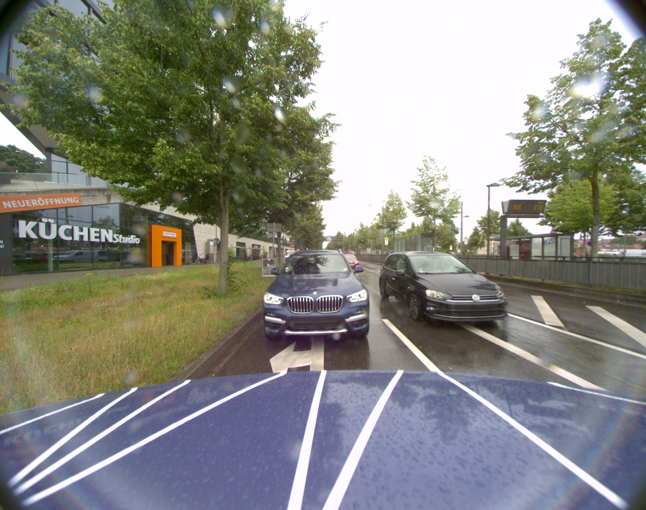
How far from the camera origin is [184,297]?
747 cm

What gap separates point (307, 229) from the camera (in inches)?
1321

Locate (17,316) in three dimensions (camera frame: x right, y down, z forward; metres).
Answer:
(-6.63, 1.27, 4.90)

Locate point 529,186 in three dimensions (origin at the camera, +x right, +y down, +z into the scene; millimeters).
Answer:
(8010, -2767, 8832)

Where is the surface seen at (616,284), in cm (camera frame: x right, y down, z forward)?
(804, 73, 625)

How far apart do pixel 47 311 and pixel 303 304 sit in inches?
248

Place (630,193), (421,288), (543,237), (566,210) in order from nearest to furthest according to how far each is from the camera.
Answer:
(421,288) → (566,210) → (543,237) → (630,193)

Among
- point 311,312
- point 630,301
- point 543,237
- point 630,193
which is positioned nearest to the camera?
point 311,312

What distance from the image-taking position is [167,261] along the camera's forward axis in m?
24.7

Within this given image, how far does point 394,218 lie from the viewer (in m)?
25.3

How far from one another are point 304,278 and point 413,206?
45.2ft

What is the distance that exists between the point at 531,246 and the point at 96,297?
103 feet

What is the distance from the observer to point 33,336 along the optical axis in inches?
156

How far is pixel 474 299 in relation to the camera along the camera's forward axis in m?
5.15

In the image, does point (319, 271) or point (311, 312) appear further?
point (319, 271)

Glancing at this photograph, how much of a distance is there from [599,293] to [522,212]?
183 inches

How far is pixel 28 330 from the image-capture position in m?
4.27

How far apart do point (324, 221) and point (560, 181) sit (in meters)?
30.4

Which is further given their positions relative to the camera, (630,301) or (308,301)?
(630,301)

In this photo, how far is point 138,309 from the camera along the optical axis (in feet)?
19.2

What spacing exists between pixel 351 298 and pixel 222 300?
4725mm

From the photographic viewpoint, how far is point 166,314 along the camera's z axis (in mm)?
5438

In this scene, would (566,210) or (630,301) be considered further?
(566,210)
